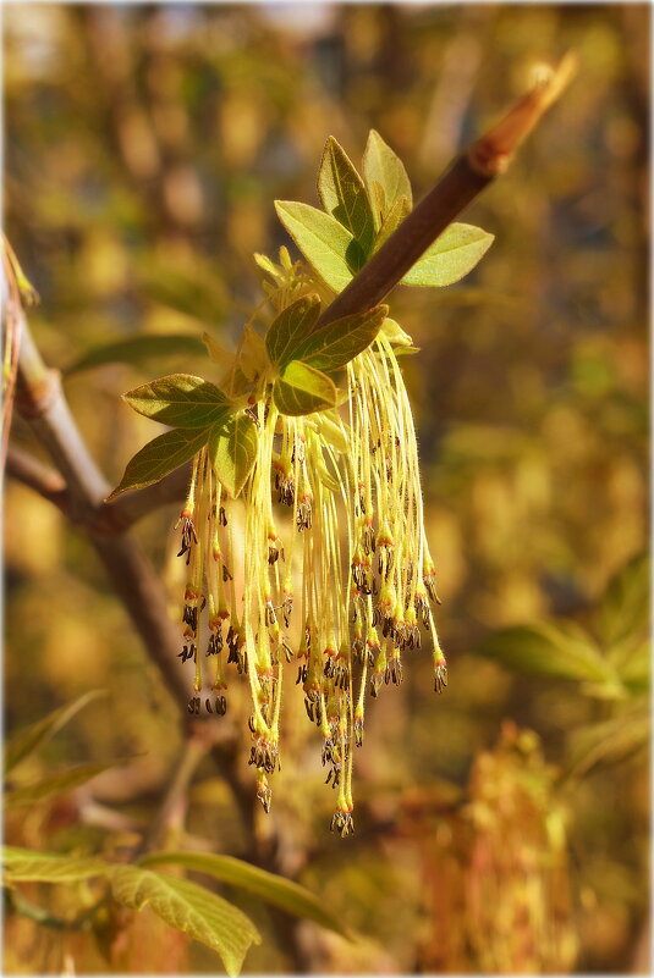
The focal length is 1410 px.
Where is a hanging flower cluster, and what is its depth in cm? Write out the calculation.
Pixel: (307, 484)
Edge pixels: (268, 806), (336, 147)
Size in the image = √((336 - 268)² + (806 - 147)²) = 662 px
Real size ≈ 7.8 cm
Depth = focal length × real size / size in the image = 1410 × 7.8 / 662 = 16.6 cm
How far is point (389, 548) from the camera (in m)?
0.163
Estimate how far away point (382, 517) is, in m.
0.164
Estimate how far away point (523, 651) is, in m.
0.267
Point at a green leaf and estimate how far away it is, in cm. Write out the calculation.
Pixel: (254, 885)
Edge pixels: (144, 856), (347, 934)
Size in the image = √((347 - 144)² + (934 - 856)²) = 217 px
Real size ≈ 3.1 cm
Depth = focal length × real size / size in the image = 1410 × 3.1 / 217 = 20.1 cm
